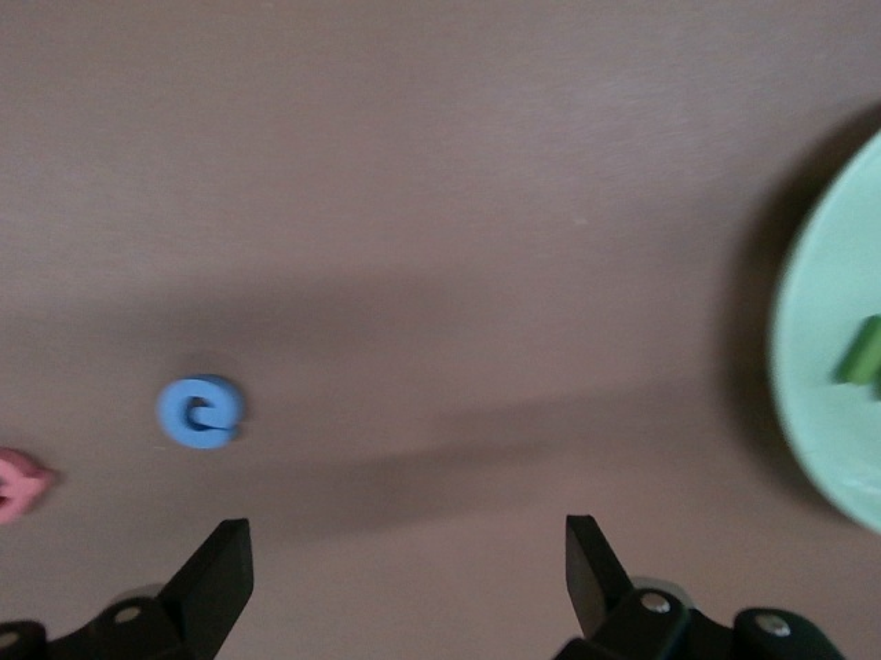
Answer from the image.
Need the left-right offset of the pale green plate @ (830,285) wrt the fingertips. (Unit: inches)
Right: 6.8 in
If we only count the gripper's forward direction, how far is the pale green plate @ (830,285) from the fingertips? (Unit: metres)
0.063 m
